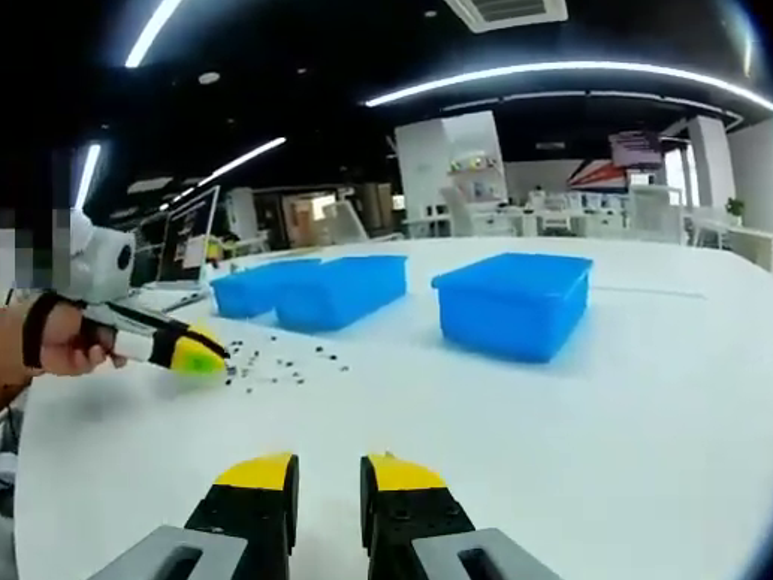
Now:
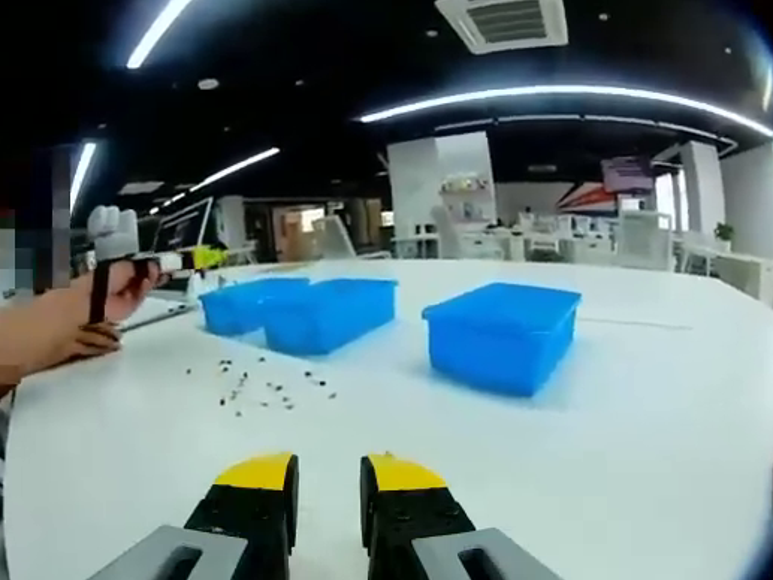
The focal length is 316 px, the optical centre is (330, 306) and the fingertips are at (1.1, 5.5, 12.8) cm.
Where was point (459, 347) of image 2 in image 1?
[472, 316]
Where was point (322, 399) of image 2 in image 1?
[333, 373]
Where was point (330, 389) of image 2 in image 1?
[341, 363]
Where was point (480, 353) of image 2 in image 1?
[491, 320]
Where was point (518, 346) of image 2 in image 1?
[530, 313]
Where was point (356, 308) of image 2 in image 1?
[367, 285]
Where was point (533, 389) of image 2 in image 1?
[546, 356]
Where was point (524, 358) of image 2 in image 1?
[537, 325]
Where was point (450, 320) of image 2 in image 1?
[461, 289]
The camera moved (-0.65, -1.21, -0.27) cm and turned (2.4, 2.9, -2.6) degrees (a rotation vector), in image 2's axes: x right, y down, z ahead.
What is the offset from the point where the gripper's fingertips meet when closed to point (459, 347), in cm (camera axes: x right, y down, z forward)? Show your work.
Match in image 1: (472, 316)
Lens distortion: too large to triangulate
Depth by eye ~ 24.8 cm
Right of the camera ~ 10.9 cm
Down from the camera ~ 3.4 cm
Offset = (right, down, depth) - fingertips = (10.9, 3.4, 24.8) - (1.1, 5.5, 12.8) = (9.8, -2.1, 12.0) cm
Between the fingers? no
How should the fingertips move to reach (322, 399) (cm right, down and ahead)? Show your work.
Match in image 1: (333, 373)
Lens distortion: too large to triangulate
Depth by eye ~ 25.2 cm
Right of the camera ~ -0.6 cm
Down from the camera ~ 7.7 cm
Offset = (right, down, depth) - fingertips = (-0.6, 7.7, 25.2) - (1.1, 5.5, 12.8) = (-1.7, 2.2, 12.4) cm
Between the fingers? no
